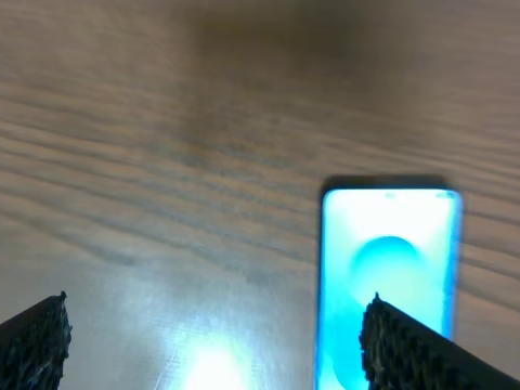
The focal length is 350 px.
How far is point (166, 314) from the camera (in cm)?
21.1
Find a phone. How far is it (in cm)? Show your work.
Position in the image: (391, 216)
Endpoints: (319, 280), (454, 285)
Size in pixels = sqrt((454 - 319)^2 + (285 - 280)^2) = 135 px
Physical size ≈ 8.1 cm
Depth = focal length * physical size / size in pixels = 350 * 8.1 / 135 = 21.0 cm
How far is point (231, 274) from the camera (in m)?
0.208
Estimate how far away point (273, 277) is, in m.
0.208
